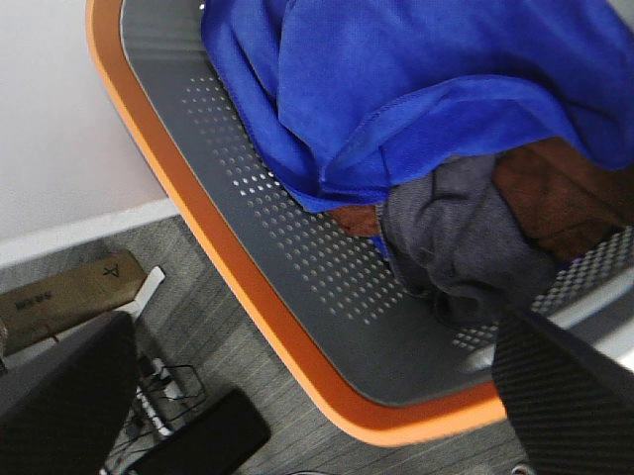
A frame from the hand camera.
- How far is the dark grey cloth at <456, 238> from where the picture was taken in centimetres?
- It's roughly 35.6 centimeters from the lens.
- The cardboard box at <70, 297> or the grey perforated basket at <297, 267>, which one's closer?
- The grey perforated basket, by the look of it.
- For the log: distance between the surface at <287, 82> and the cardboard box at <70, 297> in centimetres?
- Around 181.7 centimeters, point to point.
- Find the distance between the brown cloth at <565, 194> and the camera. Use centimetres.
- The brown cloth at <565, 194> sits about 32.6 centimeters away.
- How far is the surface at <113, 204> from where the picture was taken in centimetres?
- The depth is 34.9 centimeters.
- What depth does the camera see the surface at <572, 139> at in centimetres?
- About 30.7 centimeters from the camera.
